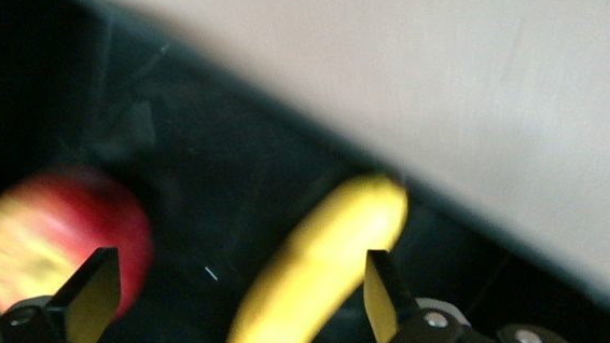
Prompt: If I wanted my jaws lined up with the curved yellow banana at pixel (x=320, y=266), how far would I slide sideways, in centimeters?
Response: right: 3.5

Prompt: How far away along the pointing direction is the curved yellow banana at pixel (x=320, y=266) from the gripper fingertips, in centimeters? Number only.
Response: 3.2

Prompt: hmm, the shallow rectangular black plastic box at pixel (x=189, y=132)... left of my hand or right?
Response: left

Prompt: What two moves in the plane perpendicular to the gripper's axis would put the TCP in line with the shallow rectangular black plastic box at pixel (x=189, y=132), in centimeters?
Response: left: 3.5 and up: 4.6

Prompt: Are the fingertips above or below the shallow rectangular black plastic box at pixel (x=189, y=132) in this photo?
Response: Below

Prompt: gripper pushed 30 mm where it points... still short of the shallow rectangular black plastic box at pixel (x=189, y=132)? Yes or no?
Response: Yes

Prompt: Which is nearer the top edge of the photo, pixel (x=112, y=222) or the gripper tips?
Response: Pixel (x=112, y=222)

